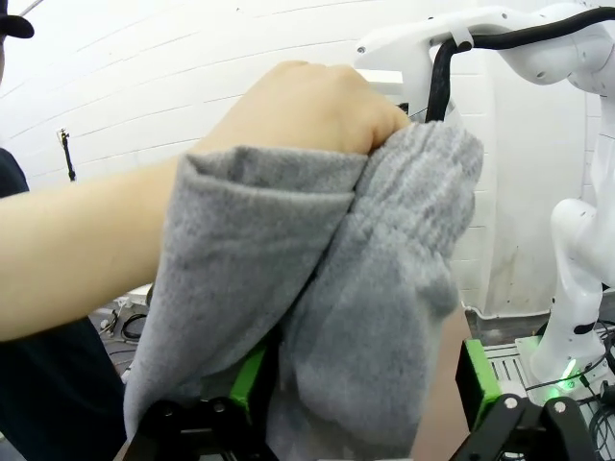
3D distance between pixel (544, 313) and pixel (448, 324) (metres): 1.68
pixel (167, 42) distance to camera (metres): 1.58
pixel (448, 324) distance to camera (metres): 0.68
